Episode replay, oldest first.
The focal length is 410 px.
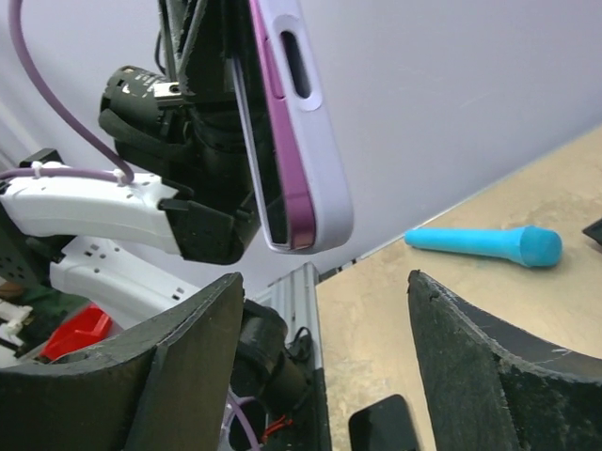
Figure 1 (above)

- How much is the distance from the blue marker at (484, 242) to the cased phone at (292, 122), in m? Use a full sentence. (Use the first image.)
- The distance from the blue marker at (484, 242) to the cased phone at (292, 122) is 0.467 meters.
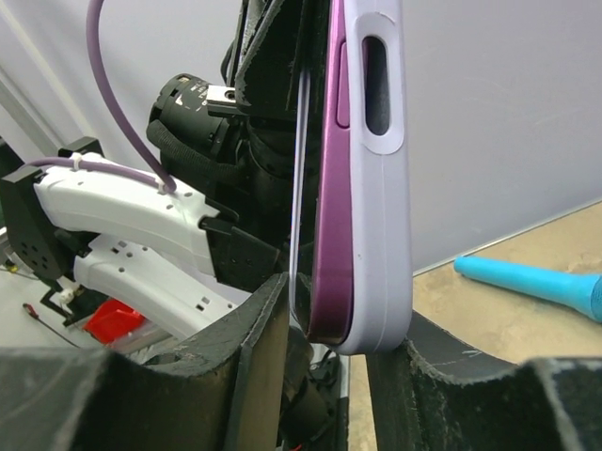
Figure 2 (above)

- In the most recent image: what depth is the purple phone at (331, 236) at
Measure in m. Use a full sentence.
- The estimated depth of the purple phone at (331, 236) from the camera is 0.072 meters.
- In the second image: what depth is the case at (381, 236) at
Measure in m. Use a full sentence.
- The case at (381, 236) lies at roughly 0.071 meters from the camera.
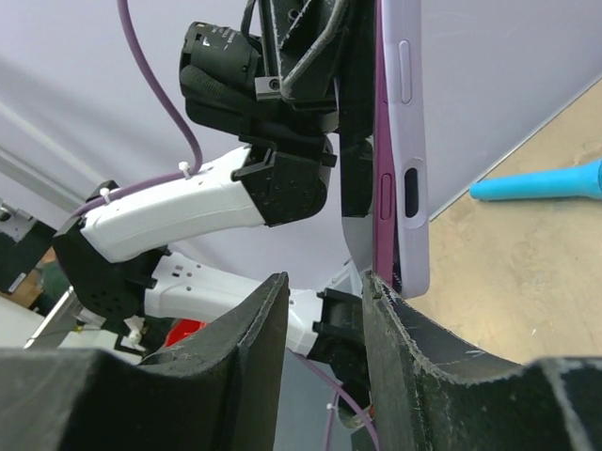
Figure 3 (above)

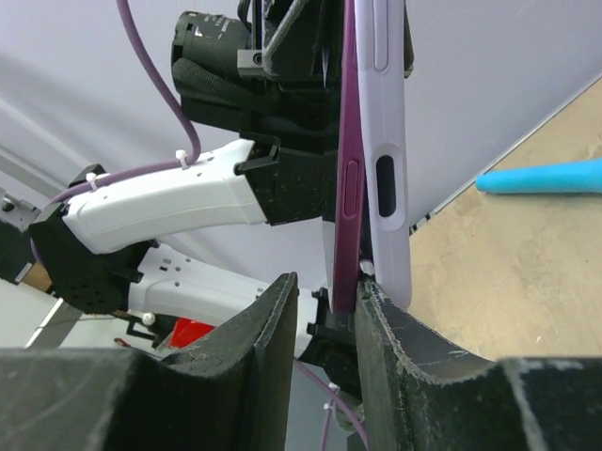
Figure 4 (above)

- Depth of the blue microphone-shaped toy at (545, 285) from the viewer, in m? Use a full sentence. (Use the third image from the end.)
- The z-distance from the camera to the blue microphone-shaped toy at (545, 285) is 0.439 meters.
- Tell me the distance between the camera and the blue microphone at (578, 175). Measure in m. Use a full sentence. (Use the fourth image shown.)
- The z-distance from the camera to the blue microphone at (578, 175) is 0.417 meters.
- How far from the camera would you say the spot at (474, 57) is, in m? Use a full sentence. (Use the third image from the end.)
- Along the camera's viewing axis, the spot at (474, 57) is 0.541 meters out.
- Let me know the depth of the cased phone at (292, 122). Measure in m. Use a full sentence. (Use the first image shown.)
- Measured from the camera, the cased phone at (292, 122) is 0.107 meters away.
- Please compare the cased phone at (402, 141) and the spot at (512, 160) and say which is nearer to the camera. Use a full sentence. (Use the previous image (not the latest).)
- Between the cased phone at (402, 141) and the spot at (512, 160), the one closer to the camera is the cased phone at (402, 141).
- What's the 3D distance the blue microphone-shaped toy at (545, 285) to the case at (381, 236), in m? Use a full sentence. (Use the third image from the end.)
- The blue microphone-shaped toy at (545, 285) and the case at (381, 236) sit about 0.455 meters from each other.
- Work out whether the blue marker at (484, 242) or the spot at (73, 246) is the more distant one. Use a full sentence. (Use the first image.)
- Measured from the camera, the farther of the blue marker at (484, 242) and the spot at (73, 246) is the blue marker at (484, 242).
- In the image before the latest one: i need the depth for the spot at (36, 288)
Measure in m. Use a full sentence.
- From where the picture was taken, the spot at (36, 288) is about 2.785 meters away.
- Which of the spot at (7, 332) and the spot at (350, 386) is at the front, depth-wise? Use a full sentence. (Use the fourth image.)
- In the depth comparison of the spot at (7, 332) and the spot at (350, 386), the closer one is the spot at (350, 386).
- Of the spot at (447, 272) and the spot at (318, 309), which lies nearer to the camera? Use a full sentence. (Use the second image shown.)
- Of the spot at (447, 272) and the spot at (318, 309), nearest the camera position is the spot at (318, 309).
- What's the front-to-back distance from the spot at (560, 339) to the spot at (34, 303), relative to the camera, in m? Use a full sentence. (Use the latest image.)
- From the camera, the spot at (34, 303) is more distant than the spot at (560, 339) by 2.329 meters.
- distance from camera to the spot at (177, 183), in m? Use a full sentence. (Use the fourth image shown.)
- The depth of the spot at (177, 183) is 0.335 meters.
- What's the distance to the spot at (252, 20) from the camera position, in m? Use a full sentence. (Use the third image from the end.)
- The spot at (252, 20) sits 0.177 meters from the camera.
